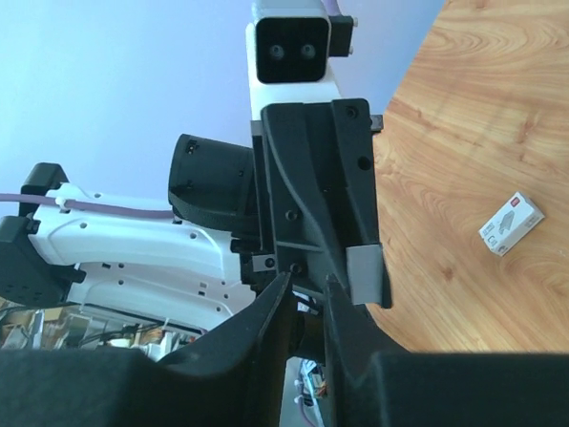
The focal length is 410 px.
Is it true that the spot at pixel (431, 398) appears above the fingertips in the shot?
no
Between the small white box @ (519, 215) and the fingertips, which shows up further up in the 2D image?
the small white box @ (519, 215)
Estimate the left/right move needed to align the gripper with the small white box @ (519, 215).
18.4 centimetres right
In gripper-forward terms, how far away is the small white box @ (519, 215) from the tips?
16.8 centimetres
